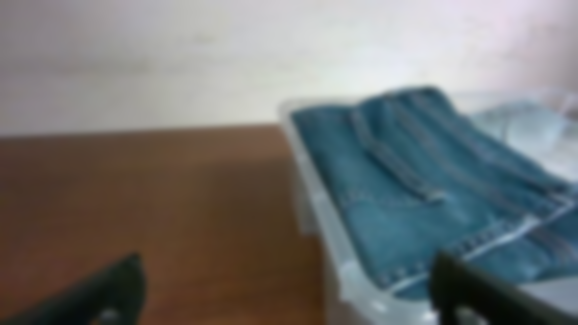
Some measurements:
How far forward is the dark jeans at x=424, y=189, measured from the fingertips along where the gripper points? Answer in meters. 0.114 m
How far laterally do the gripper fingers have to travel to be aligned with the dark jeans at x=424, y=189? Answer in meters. right 0.100 m
